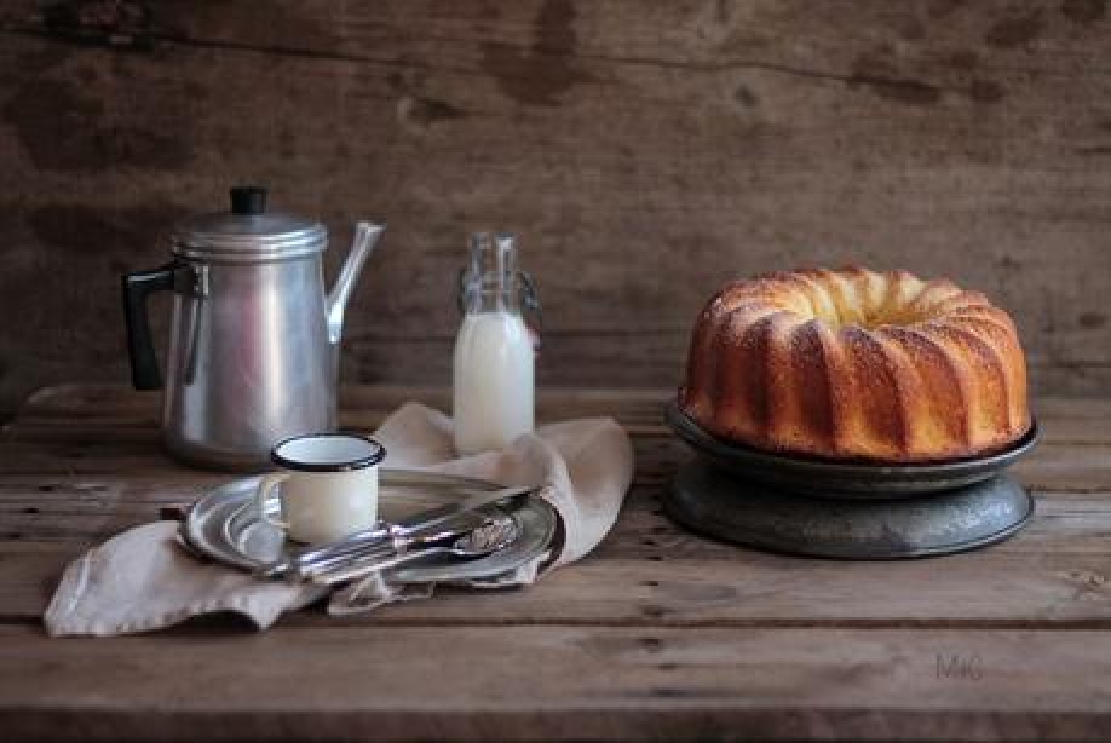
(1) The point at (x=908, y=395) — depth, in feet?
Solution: approximately 5.1 feet
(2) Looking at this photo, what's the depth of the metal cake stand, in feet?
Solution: approximately 5.3 feet
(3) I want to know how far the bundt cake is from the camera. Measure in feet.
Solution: approximately 5.2 feet
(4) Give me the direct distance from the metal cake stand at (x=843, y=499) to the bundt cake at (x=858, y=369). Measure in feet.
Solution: approximately 0.3 feet
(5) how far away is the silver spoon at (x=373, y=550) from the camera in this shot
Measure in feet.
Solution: approximately 5.0 feet
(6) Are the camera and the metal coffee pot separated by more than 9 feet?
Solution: no
